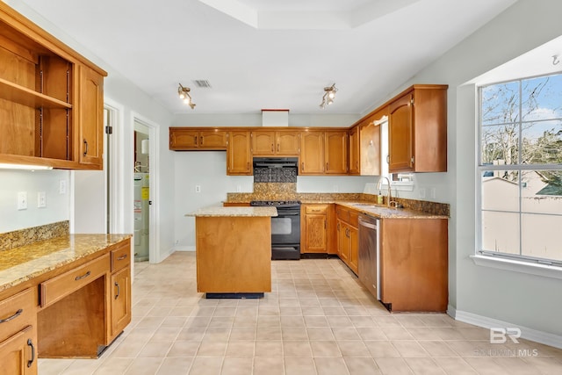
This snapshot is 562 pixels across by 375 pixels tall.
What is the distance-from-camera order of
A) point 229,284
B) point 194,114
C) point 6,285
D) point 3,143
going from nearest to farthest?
point 6,285 < point 3,143 < point 229,284 < point 194,114

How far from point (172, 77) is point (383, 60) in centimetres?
239

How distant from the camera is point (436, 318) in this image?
2.56 m

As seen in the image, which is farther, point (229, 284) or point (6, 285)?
point (229, 284)

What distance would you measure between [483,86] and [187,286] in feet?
12.0

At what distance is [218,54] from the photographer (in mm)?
2713

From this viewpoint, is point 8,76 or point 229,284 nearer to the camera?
point 8,76

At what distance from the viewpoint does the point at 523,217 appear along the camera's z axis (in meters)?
2.23

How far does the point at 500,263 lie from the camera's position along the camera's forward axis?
7.46ft

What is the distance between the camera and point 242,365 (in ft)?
6.23

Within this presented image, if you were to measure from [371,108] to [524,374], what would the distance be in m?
3.81

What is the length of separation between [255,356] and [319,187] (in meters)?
3.54

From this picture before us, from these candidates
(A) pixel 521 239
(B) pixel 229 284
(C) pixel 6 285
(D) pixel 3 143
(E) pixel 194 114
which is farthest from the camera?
(E) pixel 194 114

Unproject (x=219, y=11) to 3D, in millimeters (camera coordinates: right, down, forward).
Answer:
(-453, -1284, 2049)

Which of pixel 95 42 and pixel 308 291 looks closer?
pixel 95 42

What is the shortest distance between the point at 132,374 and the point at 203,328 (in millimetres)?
659

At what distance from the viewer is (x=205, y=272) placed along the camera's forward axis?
2959 mm

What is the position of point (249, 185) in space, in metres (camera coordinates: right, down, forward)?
(-0.57, -0.03, 5.13)

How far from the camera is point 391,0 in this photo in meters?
2.05

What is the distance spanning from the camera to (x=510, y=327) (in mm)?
2250

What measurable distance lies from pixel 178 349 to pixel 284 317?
933 millimetres

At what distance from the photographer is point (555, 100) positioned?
2.11 meters

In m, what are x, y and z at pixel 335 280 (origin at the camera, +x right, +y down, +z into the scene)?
(0.70, 1.19, 3.59)
